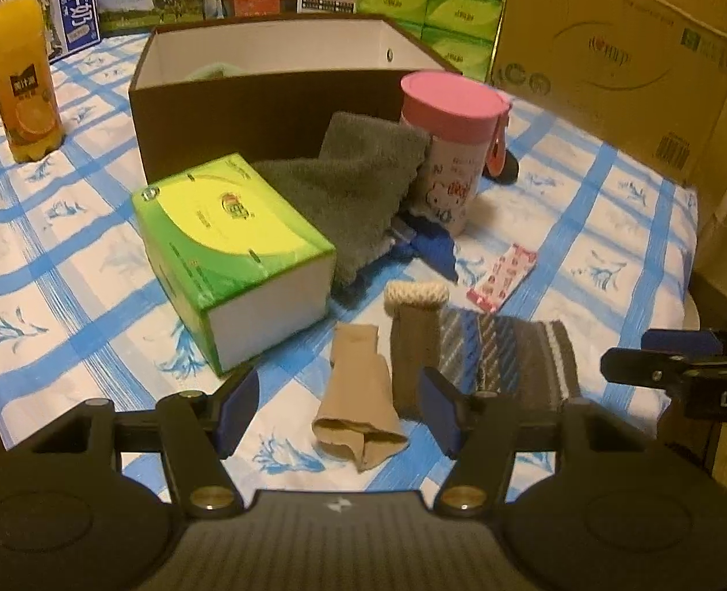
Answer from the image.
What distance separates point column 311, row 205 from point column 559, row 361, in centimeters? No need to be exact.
23
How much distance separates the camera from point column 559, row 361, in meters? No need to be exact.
0.31
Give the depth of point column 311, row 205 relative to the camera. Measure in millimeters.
329
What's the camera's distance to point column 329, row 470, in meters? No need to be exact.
0.26
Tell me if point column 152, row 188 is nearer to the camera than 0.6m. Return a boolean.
true
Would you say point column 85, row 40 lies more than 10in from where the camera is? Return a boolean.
true
